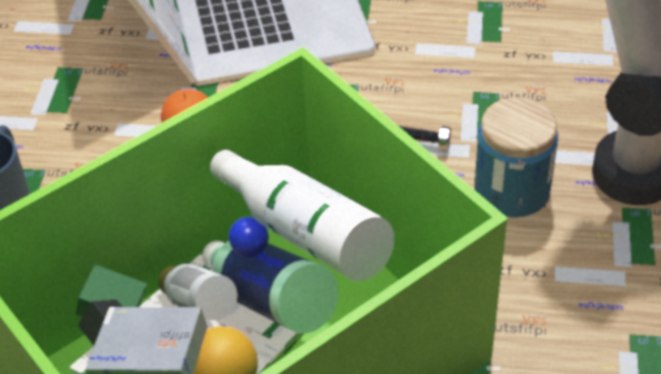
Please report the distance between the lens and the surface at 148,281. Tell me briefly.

Maybe 1.33 m.

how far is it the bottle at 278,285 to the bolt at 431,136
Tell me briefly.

Around 0.39 m, point to point.

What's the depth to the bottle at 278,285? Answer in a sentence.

It's about 1.14 m away.

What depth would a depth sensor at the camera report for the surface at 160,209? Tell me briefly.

Estimated at 1.27 m.

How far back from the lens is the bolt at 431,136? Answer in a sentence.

The bolt at 431,136 sits about 1.47 m away.

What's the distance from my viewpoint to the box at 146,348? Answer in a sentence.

It's roughly 1.09 m from the lens.

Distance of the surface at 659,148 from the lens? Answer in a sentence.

It's about 1.37 m away.

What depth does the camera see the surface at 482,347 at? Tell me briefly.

1.25 m from the camera.

